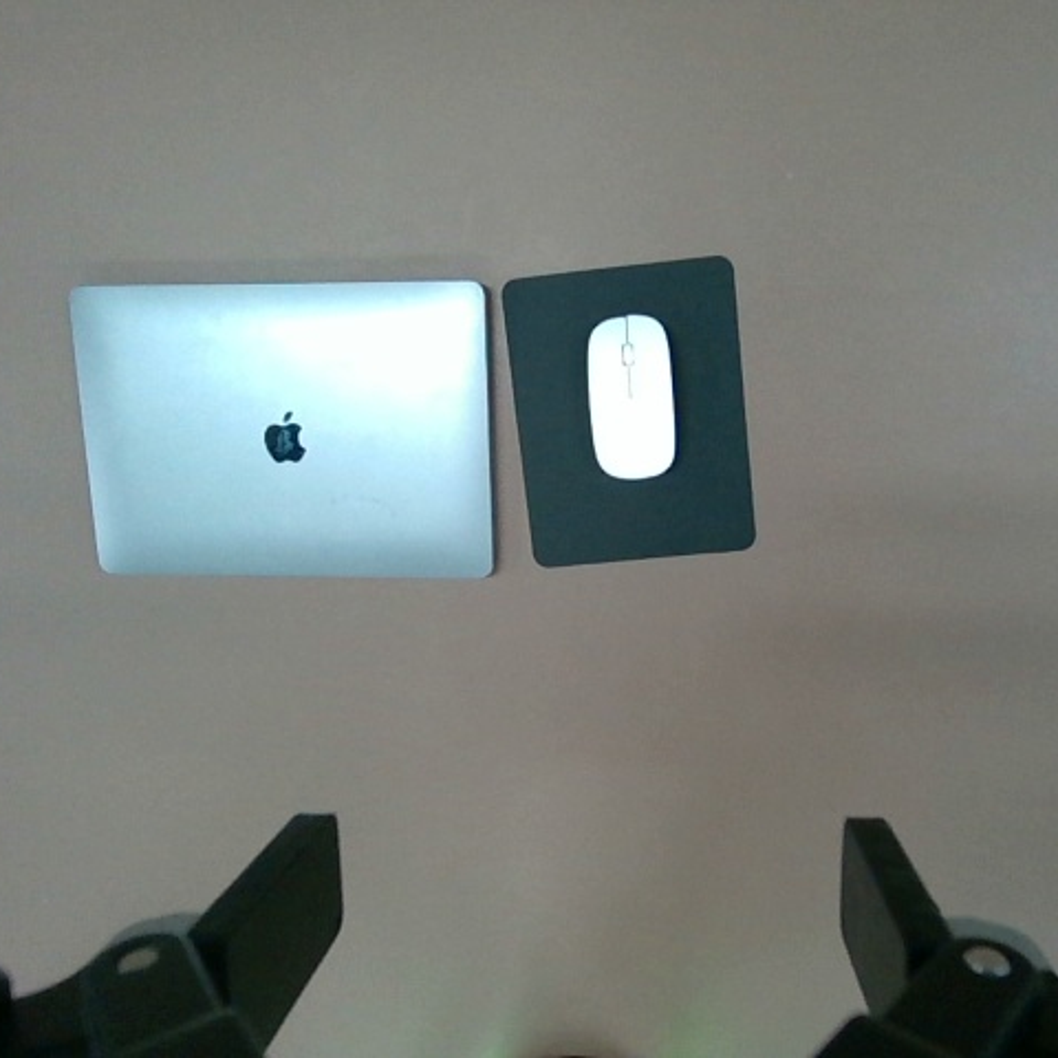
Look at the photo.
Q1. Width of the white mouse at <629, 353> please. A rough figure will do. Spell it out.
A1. Two inches.

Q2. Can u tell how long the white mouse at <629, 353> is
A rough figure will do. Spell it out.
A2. Four inches.

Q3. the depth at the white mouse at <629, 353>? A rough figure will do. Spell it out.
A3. Twenty-three inches.

